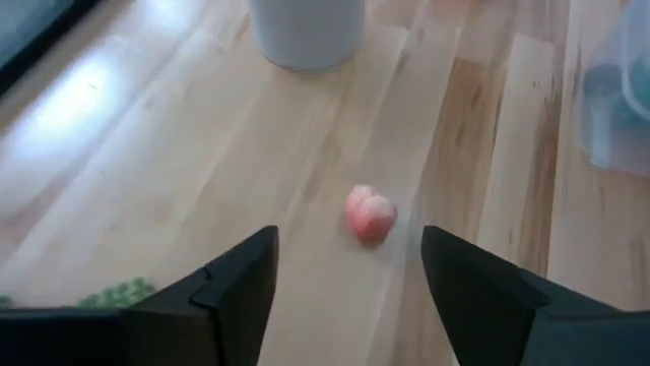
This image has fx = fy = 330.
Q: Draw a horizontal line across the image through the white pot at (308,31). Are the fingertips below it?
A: Yes.
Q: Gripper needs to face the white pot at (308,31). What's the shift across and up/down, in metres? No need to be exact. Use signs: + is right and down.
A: -0.02, -0.08
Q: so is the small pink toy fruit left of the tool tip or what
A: No.
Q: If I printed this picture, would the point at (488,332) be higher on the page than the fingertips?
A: No.
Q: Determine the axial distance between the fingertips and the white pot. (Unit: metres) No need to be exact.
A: 0.16
